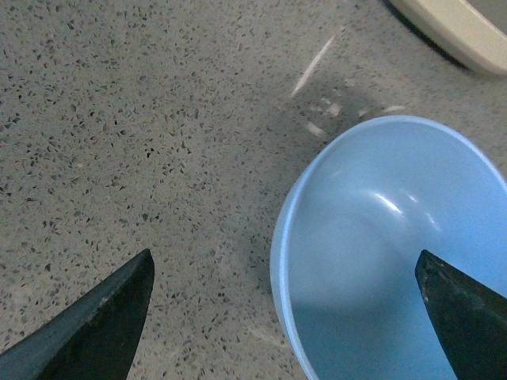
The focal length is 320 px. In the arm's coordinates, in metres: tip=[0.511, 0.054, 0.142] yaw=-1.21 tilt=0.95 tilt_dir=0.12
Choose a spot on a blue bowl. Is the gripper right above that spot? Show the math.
Blue bowl: pixel (396, 238)
Where the gripper would land: (280, 261)
Gap right in the image: about 0.095 m
Gap up in the image: about 0.028 m
Image right, in the arm's axes = (cos(yaw), sin(yaw)) = (cos(-1.21), sin(-1.21)) = (0.353, -0.936)
Image up, in the arm's axes = (-sin(yaw), cos(yaw)) = (0.936, 0.353)
Move = gap right * image right + gap up * image up = 0.095 * (0.353, -0.936) + 0.028 * (0.936, 0.353) = (0.060, -0.079) m
New position = tip + move = (0.511, 0.054) + (0.060, -0.079) = (0.571, -0.025) m
Length of the move = sqrt(0.060^2 + (-0.079)^2) = 0.099 m
Lined up (within 0.02 m)? 0.099 >= 0.02, so no
